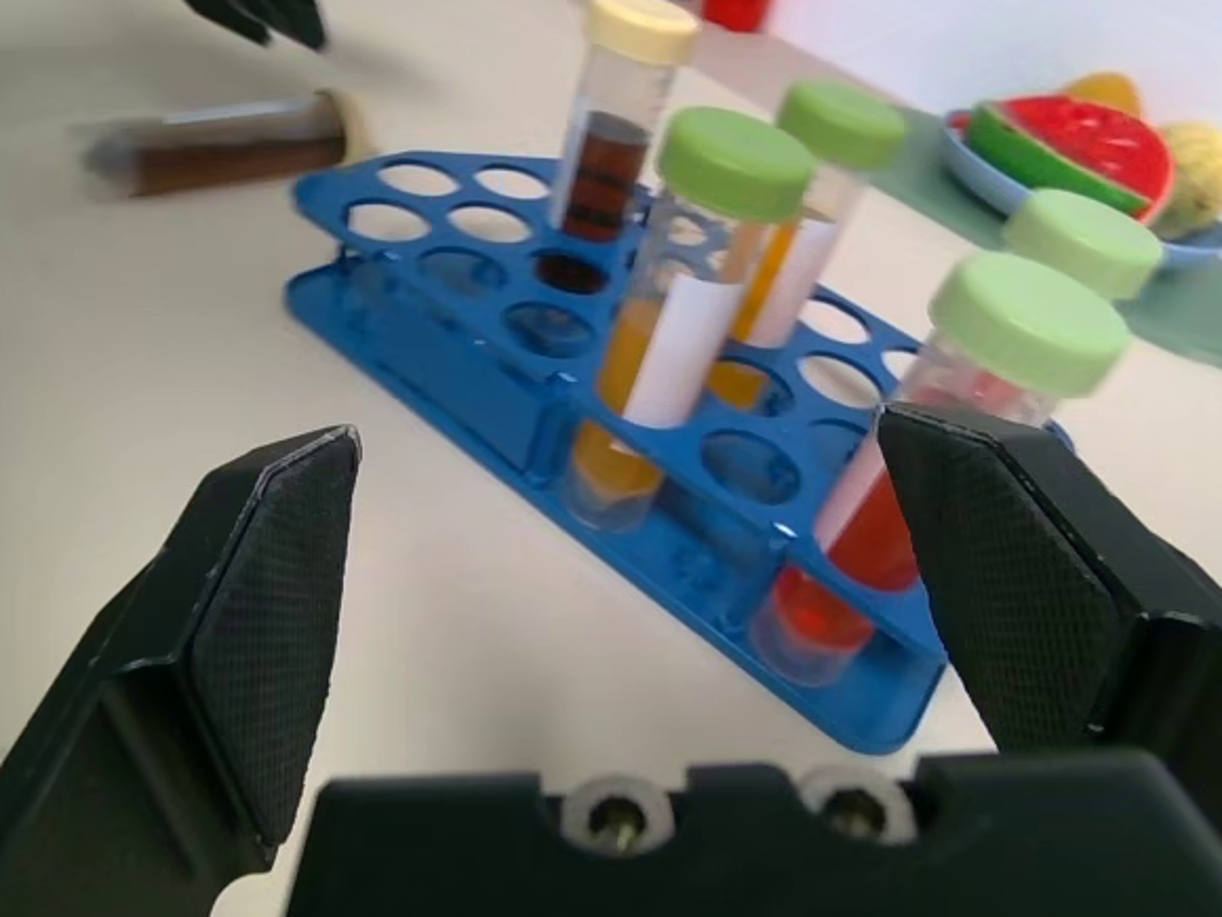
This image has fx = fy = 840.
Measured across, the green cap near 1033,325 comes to 1.3 inches.
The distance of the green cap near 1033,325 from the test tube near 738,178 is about 2.6 inches.
